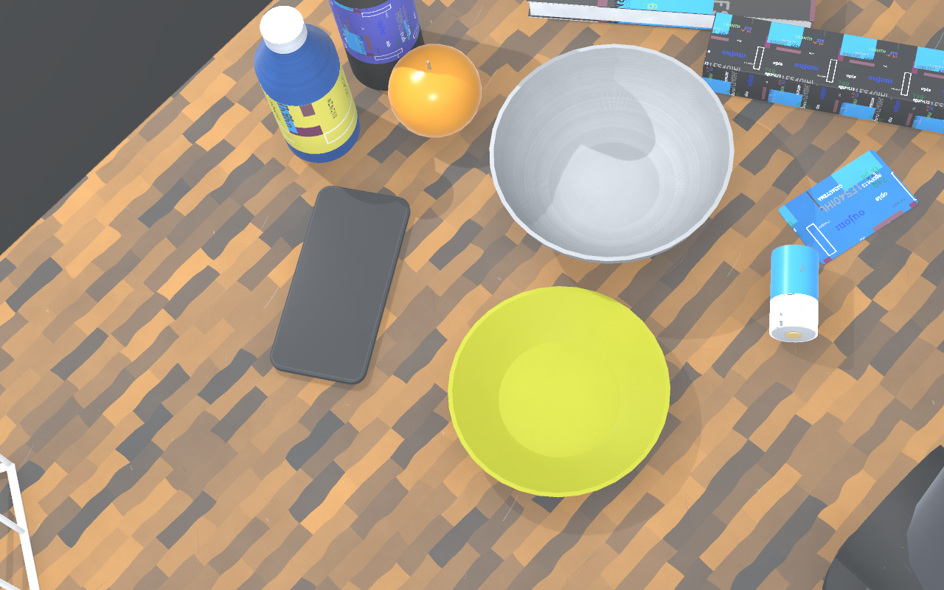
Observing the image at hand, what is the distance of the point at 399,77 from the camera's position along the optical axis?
44.27 inches

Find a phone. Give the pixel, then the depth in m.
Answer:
(341,285), 1.120 m

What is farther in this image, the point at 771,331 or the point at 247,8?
the point at 247,8

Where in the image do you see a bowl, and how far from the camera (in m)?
[611,153], 1.144 m

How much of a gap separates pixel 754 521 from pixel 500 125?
1.076 feet

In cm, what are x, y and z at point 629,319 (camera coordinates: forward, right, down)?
(107.2, 11.0, 1.7)

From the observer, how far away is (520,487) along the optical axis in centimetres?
103.3

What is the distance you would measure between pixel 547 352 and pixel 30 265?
39.7cm

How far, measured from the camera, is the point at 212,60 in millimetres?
1213

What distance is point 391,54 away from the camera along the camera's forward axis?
1.142 meters

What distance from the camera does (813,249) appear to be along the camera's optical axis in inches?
42.25

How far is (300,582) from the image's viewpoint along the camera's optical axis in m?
1.048

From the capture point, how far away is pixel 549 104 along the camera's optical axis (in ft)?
3.723

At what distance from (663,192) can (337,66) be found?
9.98 inches

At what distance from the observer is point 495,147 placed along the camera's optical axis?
109.5 cm

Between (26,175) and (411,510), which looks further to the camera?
(26,175)

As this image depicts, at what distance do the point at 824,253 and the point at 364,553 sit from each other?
38.8cm

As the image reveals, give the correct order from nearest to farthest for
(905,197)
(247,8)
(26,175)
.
(905,197) → (26,175) → (247,8)

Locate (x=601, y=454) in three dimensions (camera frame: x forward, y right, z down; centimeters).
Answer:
(105.2, 8.8, 10.9)
